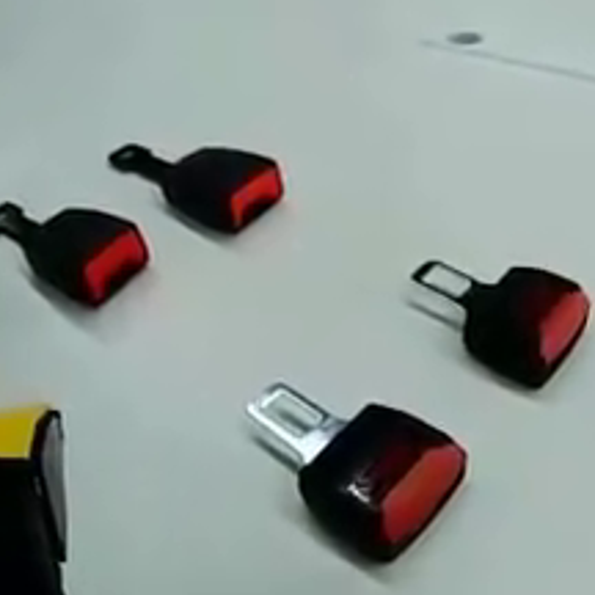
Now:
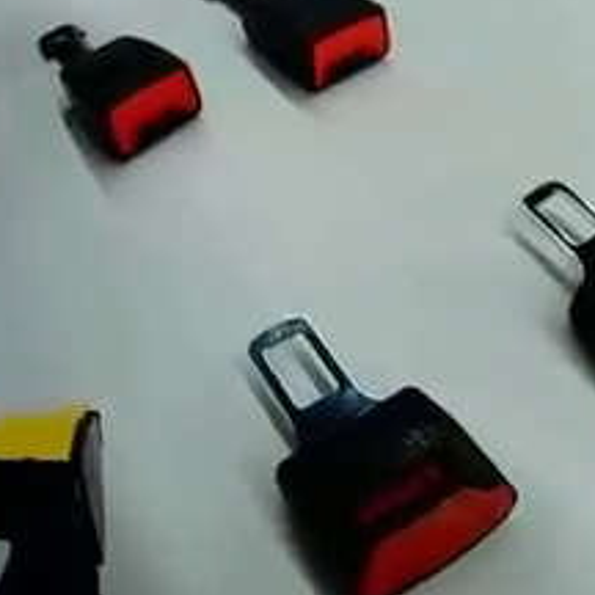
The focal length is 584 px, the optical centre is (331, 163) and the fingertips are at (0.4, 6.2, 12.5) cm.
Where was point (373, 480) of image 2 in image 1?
[366, 461]
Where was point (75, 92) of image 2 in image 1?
[37, 258]
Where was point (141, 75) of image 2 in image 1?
[97, 238]
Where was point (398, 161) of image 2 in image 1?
[311, 270]
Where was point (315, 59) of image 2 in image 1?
[233, 207]
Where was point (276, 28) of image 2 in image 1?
[193, 189]
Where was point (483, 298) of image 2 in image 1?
[399, 346]
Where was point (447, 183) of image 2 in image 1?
[351, 278]
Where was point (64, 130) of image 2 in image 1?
[34, 290]
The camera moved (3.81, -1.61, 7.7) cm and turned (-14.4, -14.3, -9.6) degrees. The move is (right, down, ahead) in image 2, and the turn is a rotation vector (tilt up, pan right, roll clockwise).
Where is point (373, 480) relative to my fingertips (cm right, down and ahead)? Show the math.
Match in image 1: (366, 461)
Lens distortion: large, but it mostly cancels out here
Without the rotation = (366, 461) rotated by (14.4, 14.3, 9.6) degrees = (471, 314)
Parallax in y = 314 − 480 = -166 px
Pixels from centre = 314 − 163 = 151 px
Depth = (focal length × move down − pixels from centre × move ahead) / parallax = (584 × (-1.61) − 151 × 7.7) / (-166) = (-940.24 − 1162.7) / (-166) = -2102.94 / (-166) = 12.7 cm
Right of the camera ≈ 1.0 cm
Down from the camera ≈ 7.8 cm
From the fingertips = (right, down, depth) − fingertips = (1.0, 7.8, 12.7) − (0.4, 6.2, 12.5) = (0.6, 1.6, 0.2) cm
If I closed now, would that point be between the fingertips? maybe
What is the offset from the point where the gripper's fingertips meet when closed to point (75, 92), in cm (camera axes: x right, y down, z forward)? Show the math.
Match in image 1: (37, 258)
Lens distortion: too large to triangulate
Estimated depth ≈ 26.3 cm
Right of the camera ≈ -12.4 cm
Down from the camera ≈ -3.5 cm
From the fingertips = (right, down, depth) − fingertips = (-12.4, -3.5, 26.3) − (0.4, 6.2, 12.5) = (-12.8, -9.7, 13.8) cm
If I closed now, would that point be between the fingertips? no
